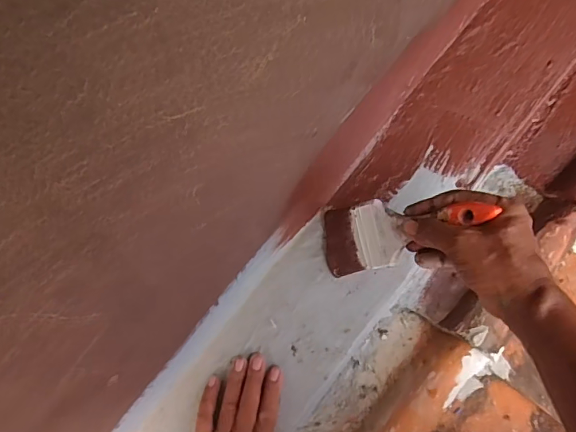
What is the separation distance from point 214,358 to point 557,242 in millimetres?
448

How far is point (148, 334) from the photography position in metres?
0.39

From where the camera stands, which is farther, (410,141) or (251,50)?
(410,141)

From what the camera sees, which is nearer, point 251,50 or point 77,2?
point 77,2

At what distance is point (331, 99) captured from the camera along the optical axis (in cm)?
37.8

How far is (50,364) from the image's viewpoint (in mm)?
278

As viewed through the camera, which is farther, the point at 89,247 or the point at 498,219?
the point at 498,219

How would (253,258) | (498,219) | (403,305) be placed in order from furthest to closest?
(403,305) > (253,258) > (498,219)

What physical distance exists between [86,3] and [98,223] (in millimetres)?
114

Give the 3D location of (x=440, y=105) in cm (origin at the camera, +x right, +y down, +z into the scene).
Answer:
(18.9, -13.8, 56.6)

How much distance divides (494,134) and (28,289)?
0.53m

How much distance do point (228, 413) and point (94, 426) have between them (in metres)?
0.16

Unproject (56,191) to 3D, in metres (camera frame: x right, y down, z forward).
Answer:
(-0.100, -0.011, 0.192)

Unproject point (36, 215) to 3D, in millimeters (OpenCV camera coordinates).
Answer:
(-108, 0, 191)

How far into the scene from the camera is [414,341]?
2.007 ft

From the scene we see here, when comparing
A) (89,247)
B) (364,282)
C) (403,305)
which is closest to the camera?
(89,247)

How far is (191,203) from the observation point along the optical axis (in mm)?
296

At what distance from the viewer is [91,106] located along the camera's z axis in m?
0.18

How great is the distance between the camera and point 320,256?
554mm

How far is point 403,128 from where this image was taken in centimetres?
56.4

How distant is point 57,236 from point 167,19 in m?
0.11

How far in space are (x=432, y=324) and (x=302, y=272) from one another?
193 mm

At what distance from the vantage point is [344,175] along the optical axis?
0.56m
